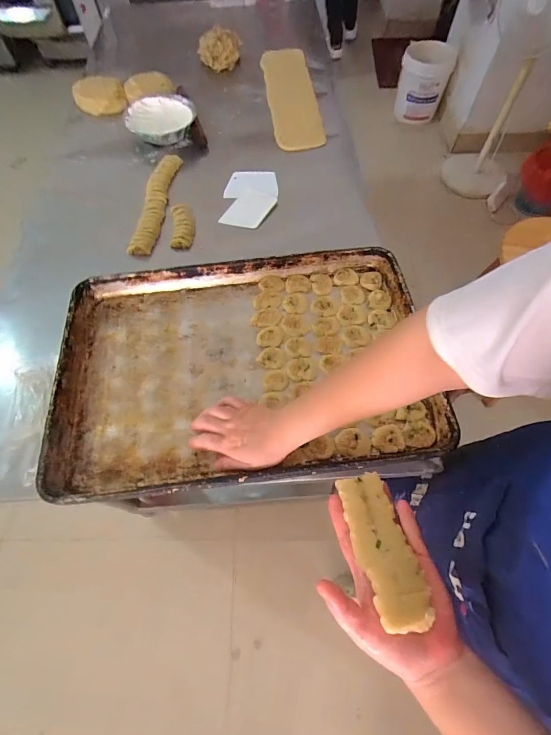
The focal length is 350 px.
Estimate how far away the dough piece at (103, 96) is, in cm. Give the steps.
Opposite edges: (72, 95), (125, 95)
Physical span ≈ 13.2 cm
Span in pixels = 125 − 72 = 53 px
Depth = focal length × physical span ÷ span in pixels = 350 × 13.2 ÷ 53 = 87.2 cm
